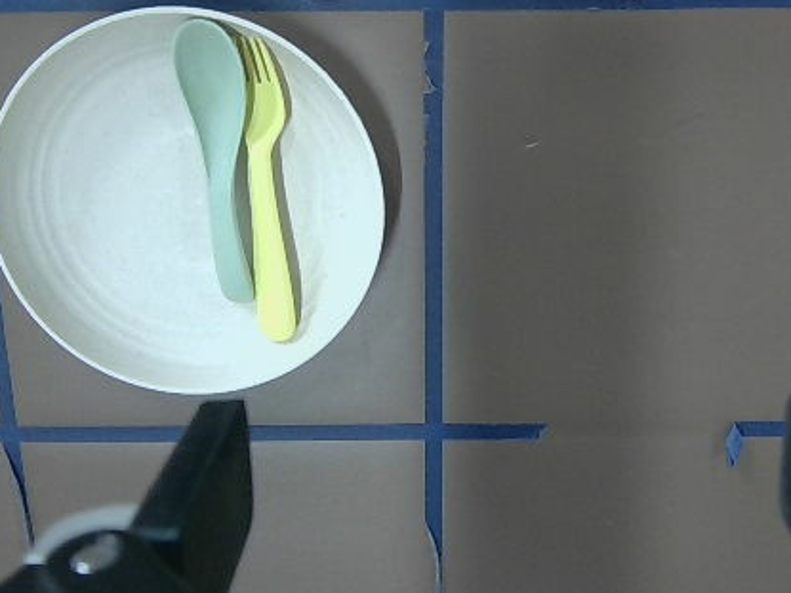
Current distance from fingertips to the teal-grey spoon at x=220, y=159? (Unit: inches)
It's 12.4 inches.
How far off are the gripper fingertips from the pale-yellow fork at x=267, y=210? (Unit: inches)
Around 12.4 inches to the pale-yellow fork at x=267, y=210.
